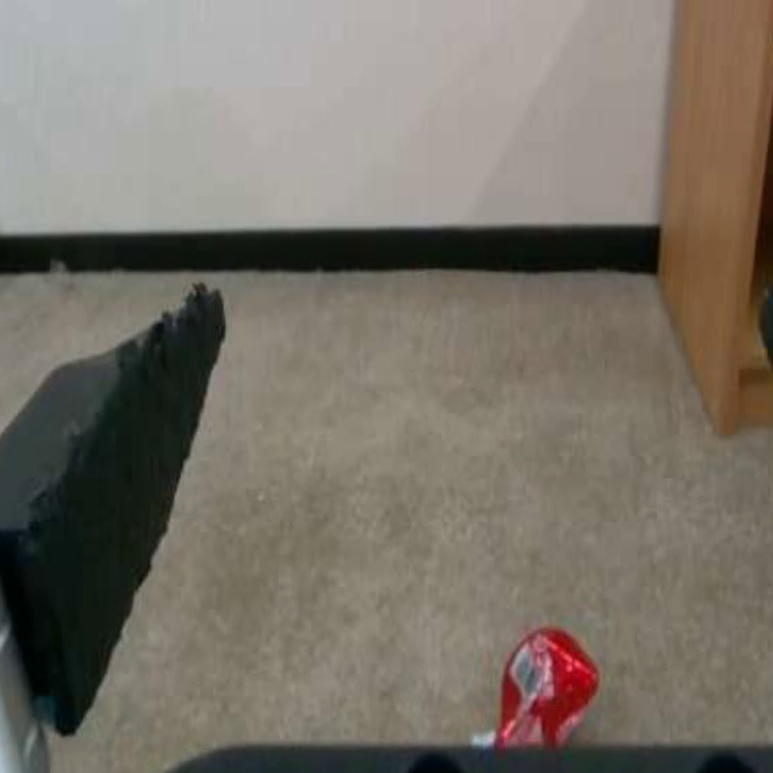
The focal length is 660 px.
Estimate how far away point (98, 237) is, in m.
1.014
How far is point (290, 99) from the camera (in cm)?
91.8
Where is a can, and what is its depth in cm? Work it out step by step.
Position in the image: (544, 684)
Opposite edges: (503, 680), (585, 712)
Size in the image = sqrt((585 - 503)^2 + (712 - 680)^2) = 88 px
True size: about 5.7 cm
Depth = focal length * true size / size in the image = 660 * 5.7 / 88 = 42.8 cm
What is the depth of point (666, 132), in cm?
87.3
